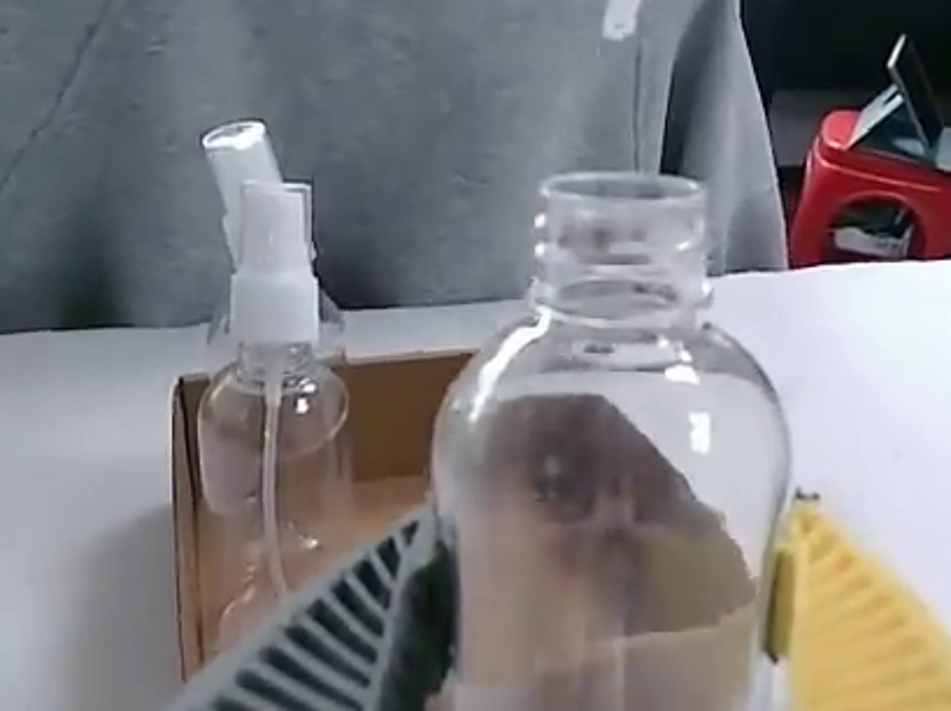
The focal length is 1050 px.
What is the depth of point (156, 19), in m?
0.42
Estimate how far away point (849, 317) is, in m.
0.56
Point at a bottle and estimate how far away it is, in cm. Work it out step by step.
Position in the image: (610, 442)
Edge pixels: (445, 523), (775, 523)
Size in pixels = 775 - 445 = 330 px
Physical size: about 3.6 cm
Depth = focal length * physical size / size in pixels = 1050 * 3.6 / 330 = 11.5 cm
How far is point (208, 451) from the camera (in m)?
0.29
